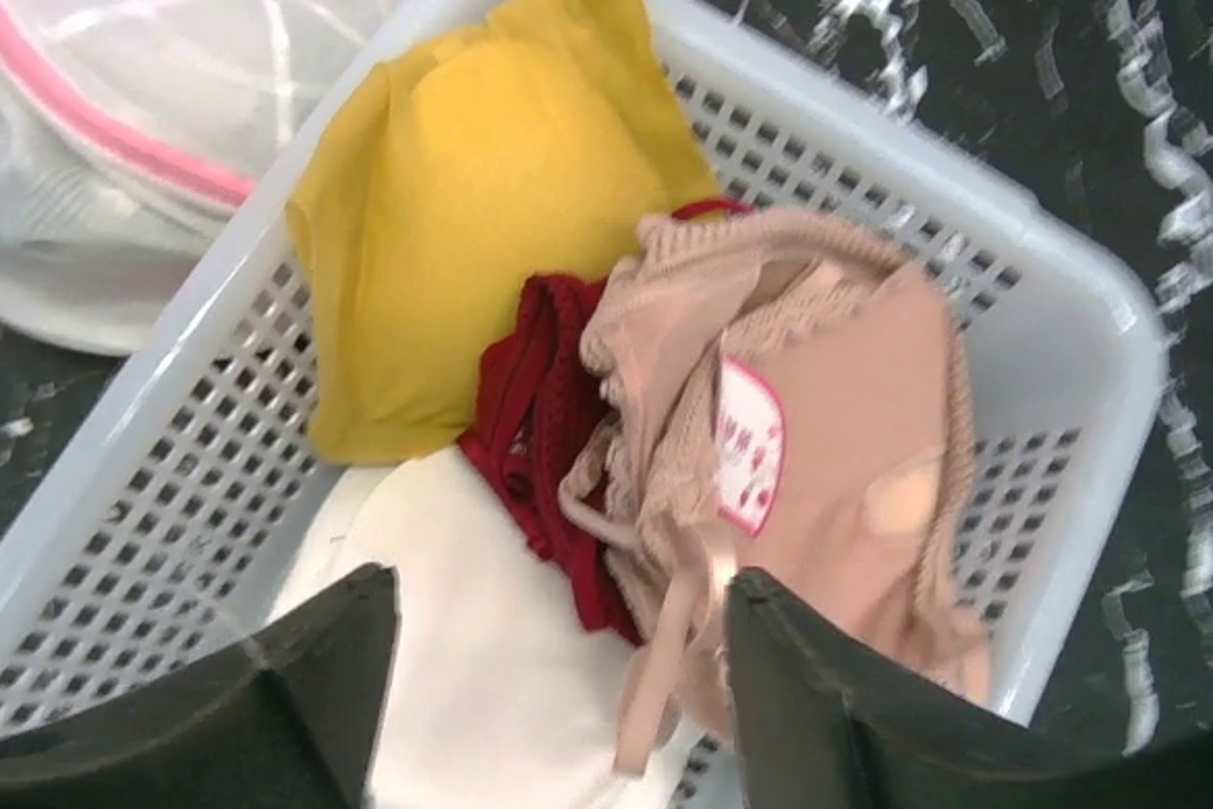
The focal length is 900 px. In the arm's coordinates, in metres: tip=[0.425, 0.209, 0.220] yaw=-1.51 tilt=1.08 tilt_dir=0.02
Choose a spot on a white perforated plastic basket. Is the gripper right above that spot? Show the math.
White perforated plastic basket: pixel (158, 529)
Going straight down, the gripper lands at: (535, 626)
Error right in the image ≈ -0.114 m
Error up in the image ≈ 0.028 m
Image right, in the arm's axes = (cos(yaw), sin(yaw)) = (cos(-1.51), sin(-1.51)) = (0.061, -0.998)
Image up, in the arm's axes = (-sin(yaw), cos(yaw)) = (0.998, 0.061)
Move = error right × image right + error up × image up = -0.114 × (0.061, -0.998) + 0.028 × (0.998, 0.061) = (0.021, 0.115) m
New position = tip + move = (0.425, 0.209) + (0.021, 0.115) = (0.446, 0.324) m
Distance to move = √(0.021² + 0.115²) = 0.117 m
Lined up (within 0.02 m)? 0.117 ≥ 0.02, so no
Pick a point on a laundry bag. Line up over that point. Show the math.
Laundry bag: pixel (108, 90)
Going straight down, the gripper lands at: (535, 626)
Error right in the image ≈ -0.121 m
Error up in the image ≈ 0.146 m
Image right, in the arm's axes = (cos(yaw), sin(yaw)) = (cos(-1.51), sin(-1.51)) = (0.061, -0.998)
Image up, in the arm's axes = (-sin(yaw), cos(yaw)) = (0.998, 0.061)
Move = error right × image right + error up × image up = -0.121 × (0.061, -0.998) + 0.146 × (0.998, 0.061) = (0.138, 0.130) m
New position = tip + move = (0.425, 0.209) + (0.138, 0.130) = (0.563, 0.339) m
Distance to move = √(0.138² + 0.130²) = 0.190 m
Lined up to begin with (within 0.02 m)? 0.190 ≥ 0.02, so no
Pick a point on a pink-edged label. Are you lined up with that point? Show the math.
Pink-edged label: pixel (751, 415)
Going straight down, the gripper lands at: (535, 626)
Error right in the image ≈ 0.065 m
Error up in the image ≈ 0.062 m
Image right, in the arm's axes = (cos(yaw), sin(yaw)) = (cos(-1.51), sin(-1.51)) = (0.061, -0.998)
Image up, in the arm's axes = (-sin(yaw), cos(yaw)) = (0.998, 0.061)
Move = error right × image right + error up × image up = 0.065 × (0.061, -0.998) + 0.062 × (0.998, 0.061) = (0.066, -0.061) m
New position = tip + move = (0.425, 0.209) + (0.066, -0.061) = (0.491, 0.148) m
Distance to move = √(0.066² + (-0.061)²) = 0.090 m
Lined up (within 0.02 m)? 0.090 ≥ 0.02, so no
